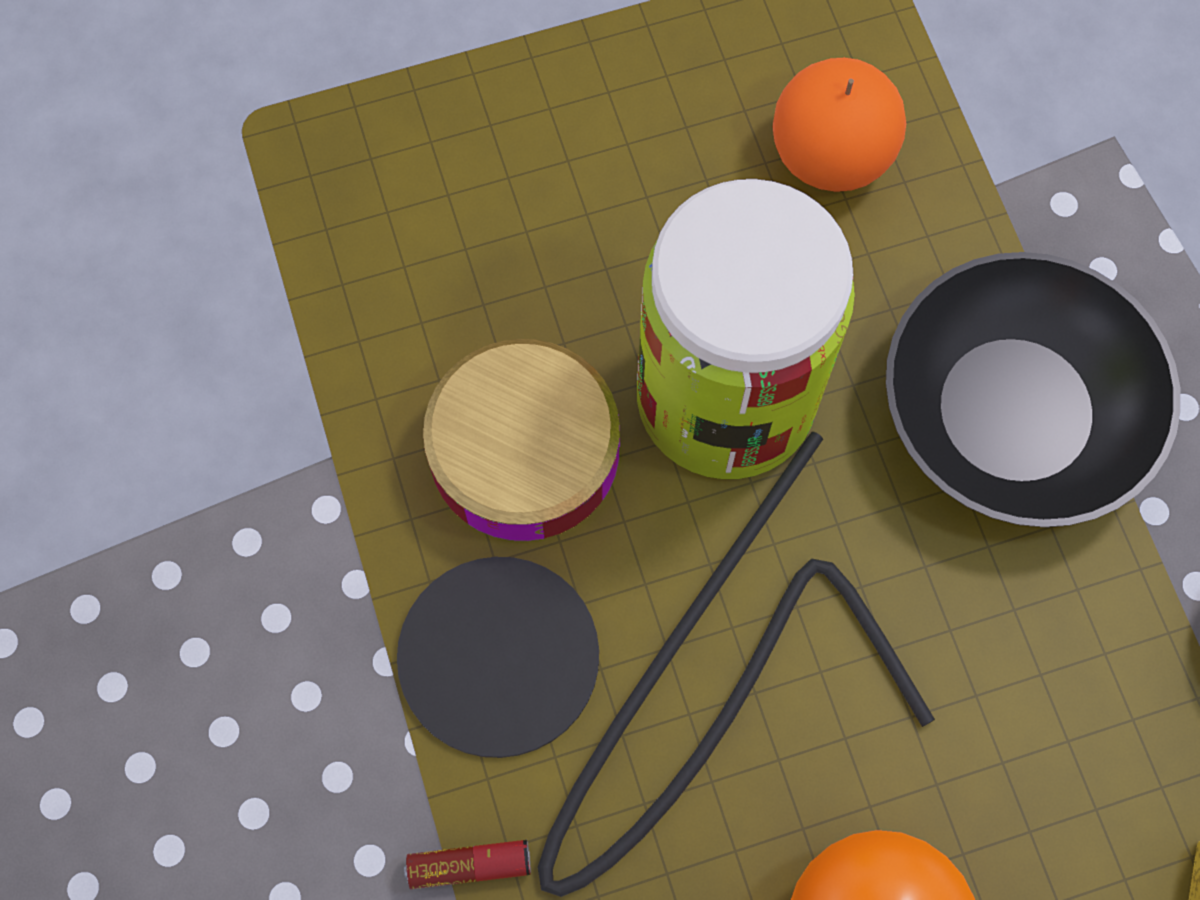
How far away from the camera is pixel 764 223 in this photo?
61.4cm

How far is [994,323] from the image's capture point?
0.743m

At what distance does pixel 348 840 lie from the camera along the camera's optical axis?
678 millimetres

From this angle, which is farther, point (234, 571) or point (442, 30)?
point (442, 30)

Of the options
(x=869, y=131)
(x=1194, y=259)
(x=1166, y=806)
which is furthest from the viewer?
(x=1194, y=259)

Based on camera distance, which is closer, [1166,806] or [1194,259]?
[1166,806]

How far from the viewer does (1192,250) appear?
150.1 cm

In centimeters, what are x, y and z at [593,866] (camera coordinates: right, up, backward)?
(-0.3, -17.1, -66.8)

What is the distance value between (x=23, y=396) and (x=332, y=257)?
796 mm

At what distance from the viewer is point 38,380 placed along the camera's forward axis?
4.792ft

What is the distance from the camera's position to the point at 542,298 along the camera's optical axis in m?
0.756

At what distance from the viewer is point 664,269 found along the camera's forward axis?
23.92 inches

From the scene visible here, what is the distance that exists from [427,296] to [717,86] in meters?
0.177

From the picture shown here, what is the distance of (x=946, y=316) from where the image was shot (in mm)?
734

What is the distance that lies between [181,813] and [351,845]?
0.073m

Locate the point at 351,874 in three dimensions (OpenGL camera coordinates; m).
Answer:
(-0.103, -0.176, -0.673)

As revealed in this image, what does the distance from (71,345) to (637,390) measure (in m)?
0.897
